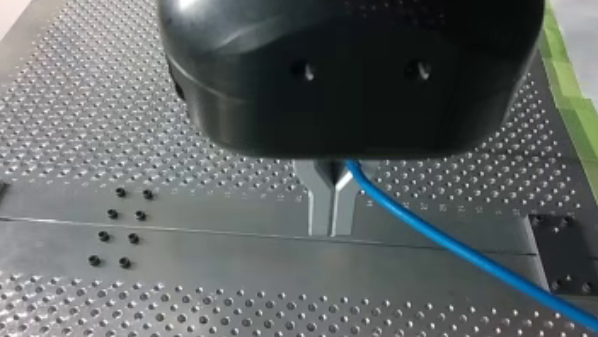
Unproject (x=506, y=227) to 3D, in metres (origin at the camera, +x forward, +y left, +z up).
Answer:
(0.557, -0.223, -0.063)

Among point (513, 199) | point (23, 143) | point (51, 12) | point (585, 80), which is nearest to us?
point (513, 199)

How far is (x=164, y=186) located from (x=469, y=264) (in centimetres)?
33.9

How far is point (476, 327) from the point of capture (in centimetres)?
47.5

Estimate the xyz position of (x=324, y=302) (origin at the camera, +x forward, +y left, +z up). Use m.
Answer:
(0.487, -0.024, -0.127)

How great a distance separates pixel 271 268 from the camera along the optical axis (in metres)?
0.512

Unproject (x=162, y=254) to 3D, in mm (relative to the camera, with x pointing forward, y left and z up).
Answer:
(519, 138, -87)

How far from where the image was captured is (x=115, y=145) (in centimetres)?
62.5

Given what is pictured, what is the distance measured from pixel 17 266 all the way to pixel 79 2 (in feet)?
1.653

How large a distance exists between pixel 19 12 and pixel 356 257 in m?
0.678

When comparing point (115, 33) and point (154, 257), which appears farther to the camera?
point (115, 33)

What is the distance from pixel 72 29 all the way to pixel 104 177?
0.322 m

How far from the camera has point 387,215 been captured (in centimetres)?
56.3

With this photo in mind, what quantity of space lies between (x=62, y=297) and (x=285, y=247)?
218 millimetres

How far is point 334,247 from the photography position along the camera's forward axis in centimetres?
53.1

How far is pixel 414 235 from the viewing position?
0.545m

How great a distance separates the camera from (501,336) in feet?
1.540

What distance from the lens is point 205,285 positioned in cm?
49.7

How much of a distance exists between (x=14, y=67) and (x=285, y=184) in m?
0.431

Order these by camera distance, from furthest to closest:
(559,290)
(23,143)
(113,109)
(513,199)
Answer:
(113,109) > (23,143) > (513,199) > (559,290)

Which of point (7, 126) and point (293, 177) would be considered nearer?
point (293, 177)

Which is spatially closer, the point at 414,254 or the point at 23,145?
the point at 414,254

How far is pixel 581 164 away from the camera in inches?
24.64
